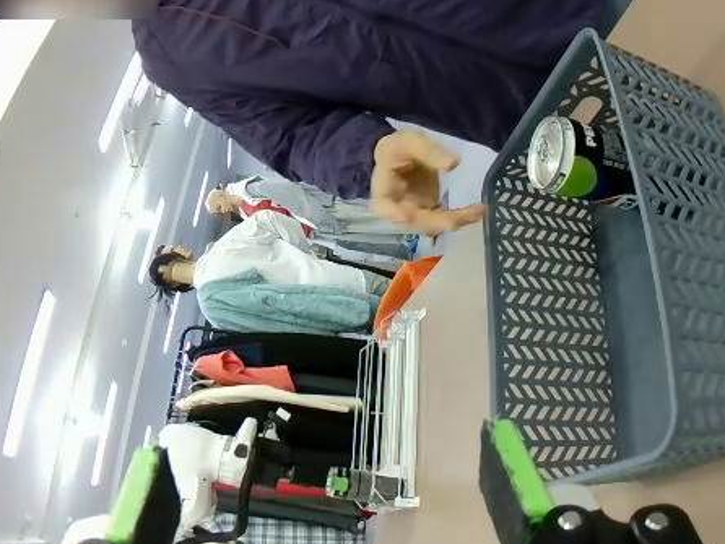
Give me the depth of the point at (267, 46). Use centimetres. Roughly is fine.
About 70 cm.
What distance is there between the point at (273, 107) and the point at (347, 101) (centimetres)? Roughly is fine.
Roughly 10 cm.
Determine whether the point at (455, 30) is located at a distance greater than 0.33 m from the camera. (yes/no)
Yes
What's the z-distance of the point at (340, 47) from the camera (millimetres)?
It's roughly 695 mm from the lens.
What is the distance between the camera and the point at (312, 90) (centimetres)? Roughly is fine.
Looks like 74 cm.
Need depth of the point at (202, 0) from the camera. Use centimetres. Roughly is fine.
I'd estimate 67 cm.
